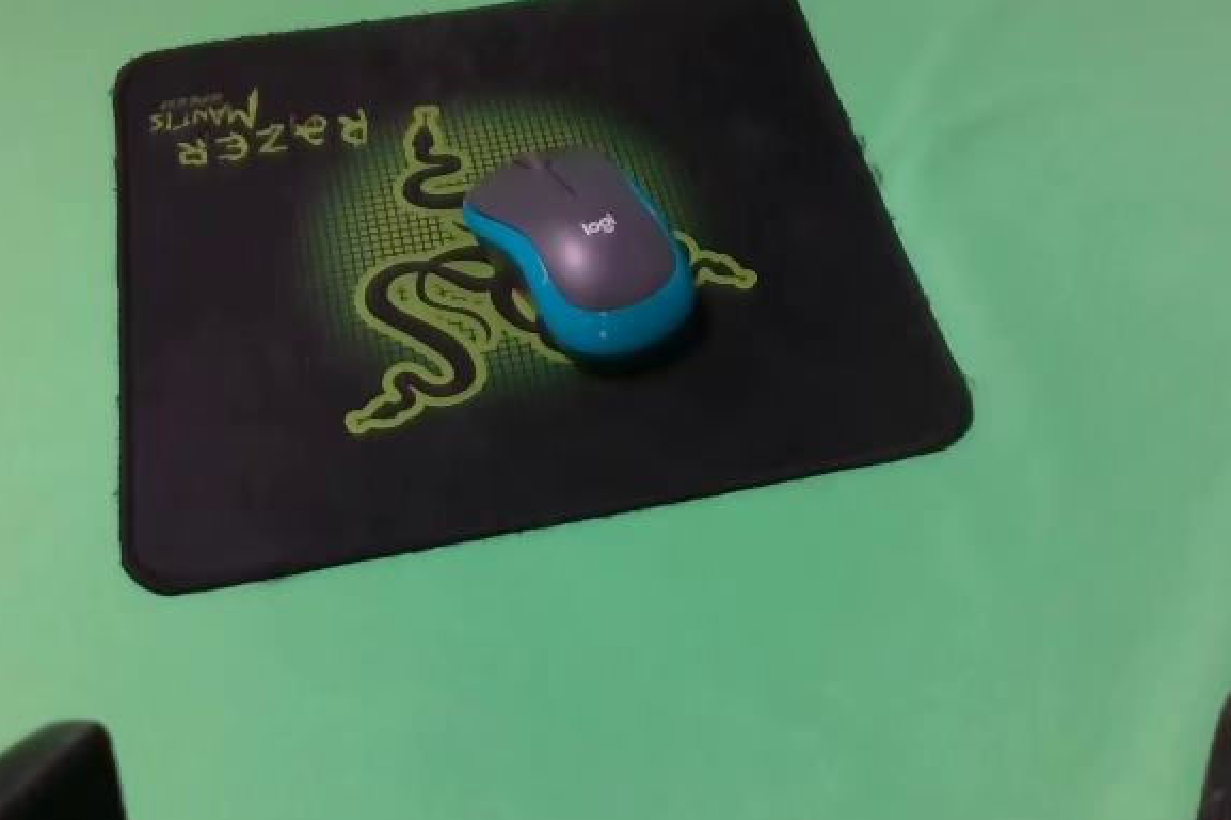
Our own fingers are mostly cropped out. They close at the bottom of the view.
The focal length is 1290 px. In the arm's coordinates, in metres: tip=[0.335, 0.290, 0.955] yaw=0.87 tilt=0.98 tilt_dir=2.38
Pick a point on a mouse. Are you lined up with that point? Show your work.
Mouse: at (596, 253)
Going straight down, the gripper lands: below the picture
Gap right in the picture ≈ 0.009 m
Gap up in the picture ≈ 0.247 m
Picture right, in the arm's axes = (cos(yaw), sin(yaw)) = (cos(0.87), sin(0.87)) = (0.645, 0.764)
Picture up, in the arm's axes = (-sin(yaw), cos(yaw)) = (-0.764, 0.645)
Move = gap right * picture right + gap up * picture up = 0.009 * (0.645, 0.764) + 0.247 * (-0.764, 0.645) = (-0.183, 0.166) m
New position = tip + move = (0.335, 0.290) + (-0.183, 0.166) = (0.152, 0.456) m
Distance to move = sqrt((-0.183)^2 + 0.166^2) = 0.247 m
Lined up (within 0.02 m)? 0.247 >= 0.02, so no
